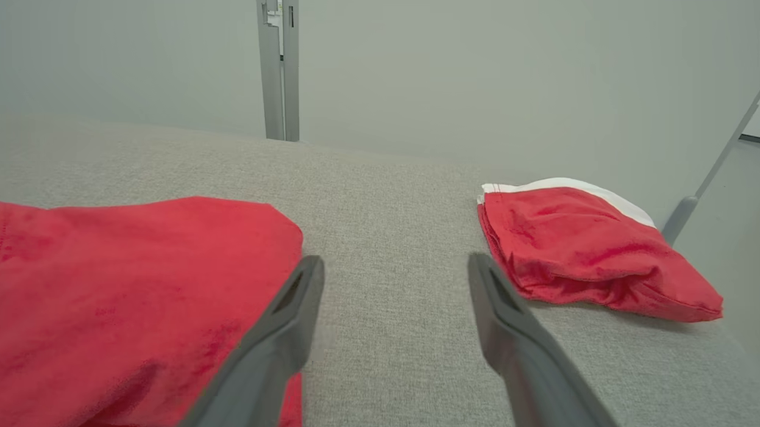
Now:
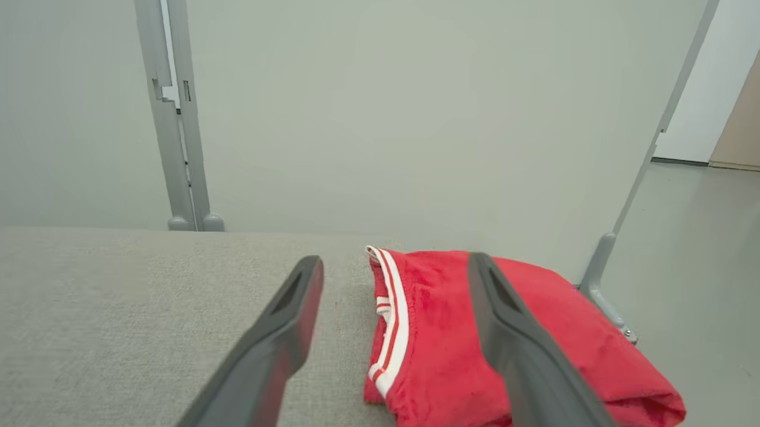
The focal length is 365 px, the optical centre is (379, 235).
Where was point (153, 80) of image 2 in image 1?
[262, 5]
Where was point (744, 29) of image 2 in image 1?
out of view
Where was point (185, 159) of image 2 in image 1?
[282, 85]
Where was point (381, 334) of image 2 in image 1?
[487, 227]
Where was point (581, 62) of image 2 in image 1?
[691, 7]
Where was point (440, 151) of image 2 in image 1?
[527, 92]
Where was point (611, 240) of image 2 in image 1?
[691, 203]
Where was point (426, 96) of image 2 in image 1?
[521, 34]
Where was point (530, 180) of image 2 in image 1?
[616, 131]
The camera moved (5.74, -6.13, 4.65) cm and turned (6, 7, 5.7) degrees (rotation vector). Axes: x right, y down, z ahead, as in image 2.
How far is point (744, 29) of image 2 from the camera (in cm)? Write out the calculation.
In image 1: out of view, so can't triangulate
Depth by eye ≈ 234.6 cm
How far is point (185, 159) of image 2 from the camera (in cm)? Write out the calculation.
In image 1: (282, 85)
Lens distortion: small
Corrected for the turn = (282, 85) rotated by (-6, -7, -5.7) degrees = (224, 135)
Shift in x = 224 − 185 = 39 px
Pixels from centre = 224 − 379 = -155 px
Depth = (focal length × move right − pixels from centre × move ahead) ÷ shift = (365 × 5.74 − (-155) × 4.65) ÷ 39 = (2095.1 − (-720.75)) ÷ 39 = 2815.85 ÷ 39 = 72.2 cm
